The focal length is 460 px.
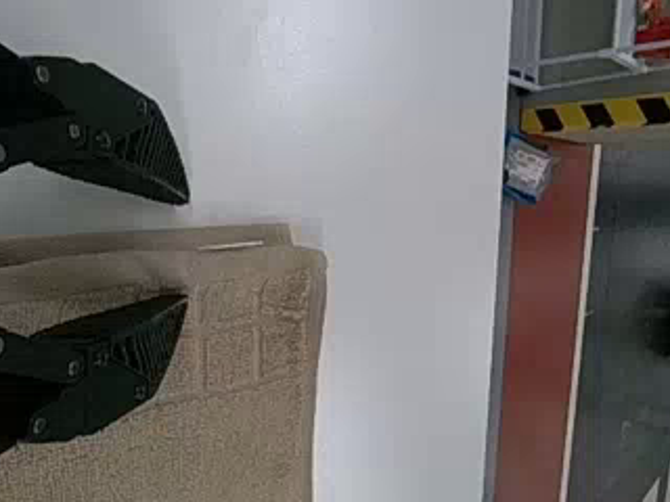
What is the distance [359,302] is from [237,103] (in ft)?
0.452

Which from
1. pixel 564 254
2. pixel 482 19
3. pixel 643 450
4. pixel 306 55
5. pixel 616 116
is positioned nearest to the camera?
pixel 306 55

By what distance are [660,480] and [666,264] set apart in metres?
2.490

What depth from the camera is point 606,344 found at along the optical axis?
3.060 meters

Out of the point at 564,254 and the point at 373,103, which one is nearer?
the point at 373,103

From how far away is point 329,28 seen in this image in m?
0.243

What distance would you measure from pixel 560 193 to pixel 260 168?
241.6 centimetres

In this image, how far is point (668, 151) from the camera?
3.528 m

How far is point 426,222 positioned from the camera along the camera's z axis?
0.317m

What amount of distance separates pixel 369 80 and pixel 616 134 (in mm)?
2245

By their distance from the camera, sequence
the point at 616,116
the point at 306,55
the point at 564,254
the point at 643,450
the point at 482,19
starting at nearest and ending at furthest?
the point at 306,55 < the point at 482,19 < the point at 616,116 < the point at 564,254 < the point at 643,450

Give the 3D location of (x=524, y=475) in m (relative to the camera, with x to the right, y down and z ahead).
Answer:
(1.035, 1.230, 2.443)

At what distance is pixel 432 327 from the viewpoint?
337mm

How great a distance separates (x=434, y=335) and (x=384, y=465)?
0.329 ft

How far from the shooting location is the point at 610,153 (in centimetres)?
270.8

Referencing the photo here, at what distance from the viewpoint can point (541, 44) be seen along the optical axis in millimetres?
1827

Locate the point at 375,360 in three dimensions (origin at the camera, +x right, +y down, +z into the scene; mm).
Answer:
(27, 73, 303)

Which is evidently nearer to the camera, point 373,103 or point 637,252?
point 373,103

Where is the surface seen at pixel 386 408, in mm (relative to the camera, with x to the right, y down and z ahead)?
(36, 110, 315)

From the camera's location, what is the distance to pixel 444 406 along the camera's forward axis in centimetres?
36.1

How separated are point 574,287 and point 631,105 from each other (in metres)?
1.254

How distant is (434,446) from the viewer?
1.185ft

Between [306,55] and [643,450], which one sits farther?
[643,450]
